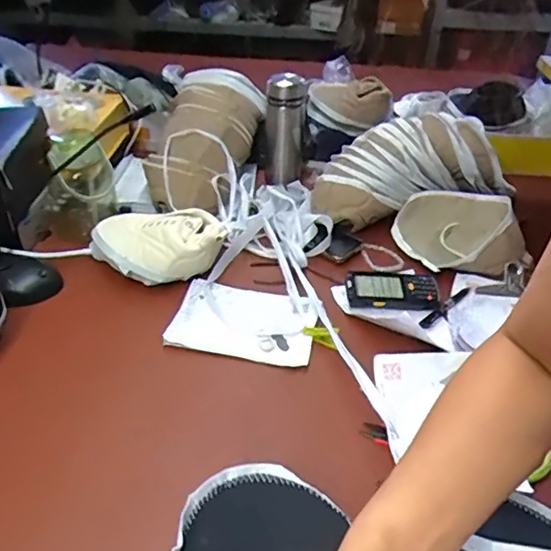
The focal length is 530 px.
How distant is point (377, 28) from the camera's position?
7.405 feet

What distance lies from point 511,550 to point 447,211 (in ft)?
2.070

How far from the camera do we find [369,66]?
2254 mm

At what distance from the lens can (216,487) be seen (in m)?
0.477

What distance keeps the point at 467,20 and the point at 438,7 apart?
15.1 centimetres

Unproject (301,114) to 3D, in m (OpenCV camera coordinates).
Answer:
(0.051, -0.310, 1.020)

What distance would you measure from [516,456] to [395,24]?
225.3cm

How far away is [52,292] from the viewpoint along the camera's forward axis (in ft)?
2.782

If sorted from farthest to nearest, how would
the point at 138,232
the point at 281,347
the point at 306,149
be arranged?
the point at 306,149
the point at 138,232
the point at 281,347

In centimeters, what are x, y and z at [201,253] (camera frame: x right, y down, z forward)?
(-11.6, -3.5, 82.8)

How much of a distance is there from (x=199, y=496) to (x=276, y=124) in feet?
2.425

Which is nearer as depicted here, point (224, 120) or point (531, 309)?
point (531, 309)

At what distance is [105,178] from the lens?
101.0 centimetres

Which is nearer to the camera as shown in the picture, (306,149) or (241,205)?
(241,205)

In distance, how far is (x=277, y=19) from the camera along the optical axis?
222.3 centimetres

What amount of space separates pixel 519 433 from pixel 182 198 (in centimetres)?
70.5

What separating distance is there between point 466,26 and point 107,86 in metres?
1.805

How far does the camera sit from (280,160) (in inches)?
41.93

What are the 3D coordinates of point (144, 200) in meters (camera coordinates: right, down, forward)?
(-0.261, -0.149, 1.053)

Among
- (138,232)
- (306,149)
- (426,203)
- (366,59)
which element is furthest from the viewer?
(366,59)

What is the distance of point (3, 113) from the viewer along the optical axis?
1.022 m

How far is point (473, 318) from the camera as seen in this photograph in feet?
2.643

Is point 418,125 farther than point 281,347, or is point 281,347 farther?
point 418,125
